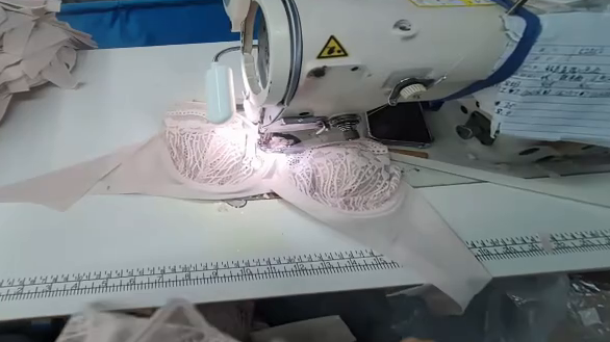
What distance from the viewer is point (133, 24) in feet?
2.17

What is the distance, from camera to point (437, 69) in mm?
259

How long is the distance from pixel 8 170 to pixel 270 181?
0.32 meters

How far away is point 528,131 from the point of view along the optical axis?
32.6cm

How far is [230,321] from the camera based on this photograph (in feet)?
1.41

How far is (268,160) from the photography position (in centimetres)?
41.0

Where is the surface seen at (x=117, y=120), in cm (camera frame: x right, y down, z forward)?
(-25.8, -9.3, 40.4)

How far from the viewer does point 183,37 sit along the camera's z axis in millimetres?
709

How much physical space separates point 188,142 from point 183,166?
0.04m

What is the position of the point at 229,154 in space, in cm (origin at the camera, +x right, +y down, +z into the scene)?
(-8.8, -2.5, 38.3)

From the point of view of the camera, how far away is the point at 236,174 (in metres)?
0.38

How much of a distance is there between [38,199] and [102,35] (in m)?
0.64

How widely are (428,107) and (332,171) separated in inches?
9.17

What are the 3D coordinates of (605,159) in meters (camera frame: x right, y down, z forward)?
(0.334, -0.027, 0.518)

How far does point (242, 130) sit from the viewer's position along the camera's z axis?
0.42 meters

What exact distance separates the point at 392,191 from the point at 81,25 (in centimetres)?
81.5

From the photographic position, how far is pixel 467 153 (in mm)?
490

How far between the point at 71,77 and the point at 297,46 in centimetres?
43.2
